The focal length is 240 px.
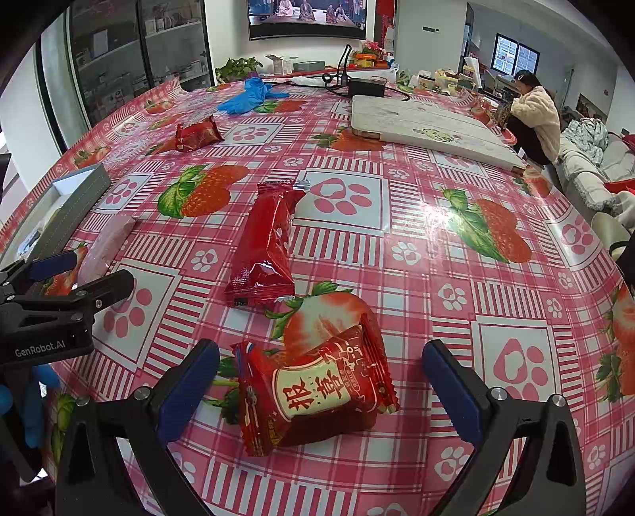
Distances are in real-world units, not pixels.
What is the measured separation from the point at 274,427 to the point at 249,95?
0.454 metres

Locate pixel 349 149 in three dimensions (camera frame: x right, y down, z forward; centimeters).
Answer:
(3.0, -12.3, 22.4)

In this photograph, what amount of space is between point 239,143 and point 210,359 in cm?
24.1

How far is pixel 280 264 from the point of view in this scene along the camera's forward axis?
121 mm

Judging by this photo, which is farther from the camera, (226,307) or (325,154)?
(325,154)

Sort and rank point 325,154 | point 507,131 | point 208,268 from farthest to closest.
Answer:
1. point 507,131
2. point 325,154
3. point 208,268

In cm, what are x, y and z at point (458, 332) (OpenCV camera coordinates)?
(7.5, 3.3, 11.4)

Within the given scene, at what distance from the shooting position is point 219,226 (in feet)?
0.525

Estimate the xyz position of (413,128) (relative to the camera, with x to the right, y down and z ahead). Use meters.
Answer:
(0.114, -0.174, 0.245)

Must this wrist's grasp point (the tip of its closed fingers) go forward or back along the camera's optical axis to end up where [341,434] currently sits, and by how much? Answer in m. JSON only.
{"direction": "back", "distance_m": 0.041}

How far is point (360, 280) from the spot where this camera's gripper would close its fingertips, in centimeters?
3.9

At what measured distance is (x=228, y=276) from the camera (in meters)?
0.136

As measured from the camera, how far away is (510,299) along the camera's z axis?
0.404ft

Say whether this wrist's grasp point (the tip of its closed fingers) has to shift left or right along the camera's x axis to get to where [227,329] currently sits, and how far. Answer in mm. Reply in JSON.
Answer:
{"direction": "left", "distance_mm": 48}

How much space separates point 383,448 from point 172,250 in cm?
17.1

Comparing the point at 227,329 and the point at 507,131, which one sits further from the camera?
the point at 507,131

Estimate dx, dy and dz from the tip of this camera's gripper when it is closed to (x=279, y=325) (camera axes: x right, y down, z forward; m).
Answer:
(-0.021, -0.010, -0.010)

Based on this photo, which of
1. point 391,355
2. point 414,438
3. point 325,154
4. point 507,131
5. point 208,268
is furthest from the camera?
point 507,131

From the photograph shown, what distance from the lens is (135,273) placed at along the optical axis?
137mm

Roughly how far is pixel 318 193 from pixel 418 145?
0.152 m

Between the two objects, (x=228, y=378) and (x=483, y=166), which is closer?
(x=228, y=378)

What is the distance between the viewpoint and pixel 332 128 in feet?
0.846

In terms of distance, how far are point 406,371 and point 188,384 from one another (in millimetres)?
95

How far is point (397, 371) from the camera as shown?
10.5cm

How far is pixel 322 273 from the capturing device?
0.137 meters

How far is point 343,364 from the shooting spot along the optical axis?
0.275 ft

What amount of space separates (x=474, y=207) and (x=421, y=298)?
0.112 meters
